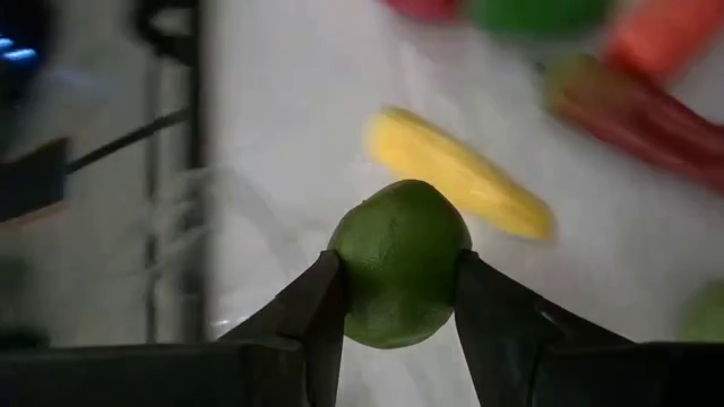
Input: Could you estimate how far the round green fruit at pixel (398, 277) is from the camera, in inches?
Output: Around 3.9 in
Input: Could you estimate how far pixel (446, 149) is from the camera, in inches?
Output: Around 8.3 in
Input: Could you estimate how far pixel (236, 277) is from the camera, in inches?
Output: Around 12.3 in
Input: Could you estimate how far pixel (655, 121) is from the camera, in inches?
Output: Around 6.7 in
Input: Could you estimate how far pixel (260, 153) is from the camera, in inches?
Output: Around 12.7 in
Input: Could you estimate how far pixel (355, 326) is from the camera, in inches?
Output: Around 4.2 in
